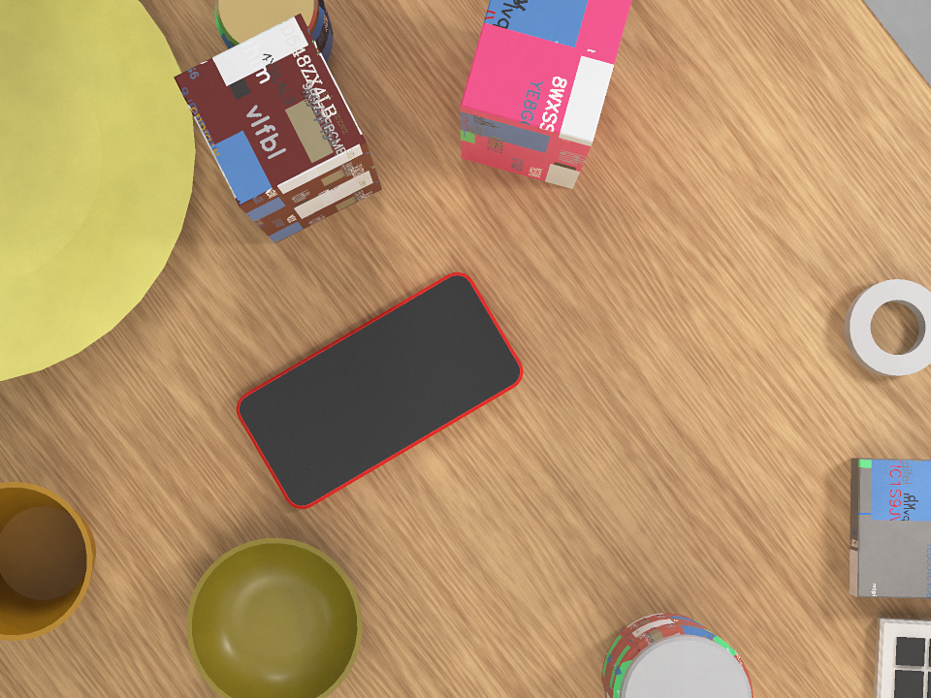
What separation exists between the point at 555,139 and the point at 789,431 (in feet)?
0.898

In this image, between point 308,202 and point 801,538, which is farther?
point 801,538

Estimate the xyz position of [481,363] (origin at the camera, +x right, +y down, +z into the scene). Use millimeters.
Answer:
(9, 8, 1270)

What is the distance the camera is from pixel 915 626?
125.8 centimetres

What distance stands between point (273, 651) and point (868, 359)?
0.383 meters

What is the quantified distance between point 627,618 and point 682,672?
126mm

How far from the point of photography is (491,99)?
1.080 meters

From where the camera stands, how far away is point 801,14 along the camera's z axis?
1.286 meters

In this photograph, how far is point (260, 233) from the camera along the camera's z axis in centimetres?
128.1

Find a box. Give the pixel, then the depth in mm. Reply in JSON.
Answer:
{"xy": [280, 130], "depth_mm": 1077}

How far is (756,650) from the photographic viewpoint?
127.1 centimetres

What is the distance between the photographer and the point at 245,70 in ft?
3.538

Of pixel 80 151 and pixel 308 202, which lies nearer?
pixel 308 202

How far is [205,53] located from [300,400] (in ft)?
0.697

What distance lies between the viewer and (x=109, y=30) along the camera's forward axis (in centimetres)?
127.2

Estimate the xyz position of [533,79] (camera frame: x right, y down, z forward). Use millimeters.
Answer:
(34, -134, 1080)

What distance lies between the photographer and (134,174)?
4.174 feet
